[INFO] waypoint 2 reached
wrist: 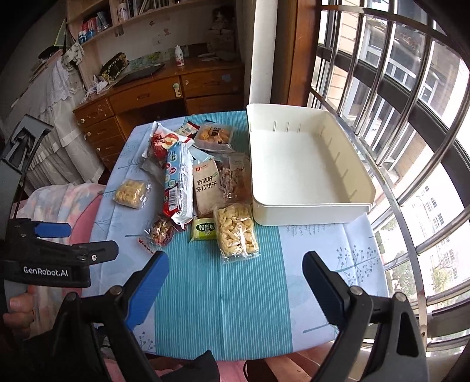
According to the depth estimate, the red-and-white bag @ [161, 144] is 0.362 m from the camera.
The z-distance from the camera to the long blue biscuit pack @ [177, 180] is 0.305 m.
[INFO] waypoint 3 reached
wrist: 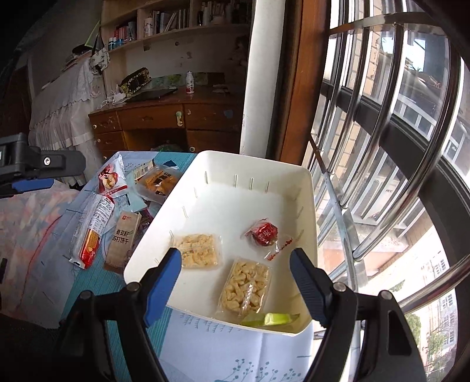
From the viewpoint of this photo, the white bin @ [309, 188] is 0.332 m away.
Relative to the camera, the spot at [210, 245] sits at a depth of 0.290 m.
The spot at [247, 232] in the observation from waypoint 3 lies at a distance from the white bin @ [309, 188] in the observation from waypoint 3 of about 0.147 m.
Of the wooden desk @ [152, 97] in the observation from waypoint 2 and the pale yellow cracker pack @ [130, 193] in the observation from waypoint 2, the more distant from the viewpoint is the wooden desk.
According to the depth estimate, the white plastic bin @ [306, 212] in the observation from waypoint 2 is 0.276 m from the camera.
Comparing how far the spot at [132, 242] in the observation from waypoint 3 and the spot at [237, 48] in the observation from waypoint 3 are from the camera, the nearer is the spot at [132, 242] in the observation from waypoint 3.
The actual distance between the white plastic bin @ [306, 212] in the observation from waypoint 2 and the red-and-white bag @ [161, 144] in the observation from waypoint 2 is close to 0.325 m.
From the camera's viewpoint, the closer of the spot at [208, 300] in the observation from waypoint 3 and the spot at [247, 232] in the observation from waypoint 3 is the spot at [208, 300] in the observation from waypoint 3.
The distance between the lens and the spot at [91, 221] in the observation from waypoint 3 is 0.277 m.
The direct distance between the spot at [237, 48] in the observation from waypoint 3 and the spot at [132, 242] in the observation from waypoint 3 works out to 1.336 m.
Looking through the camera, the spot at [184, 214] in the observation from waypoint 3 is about 0.354 m away.
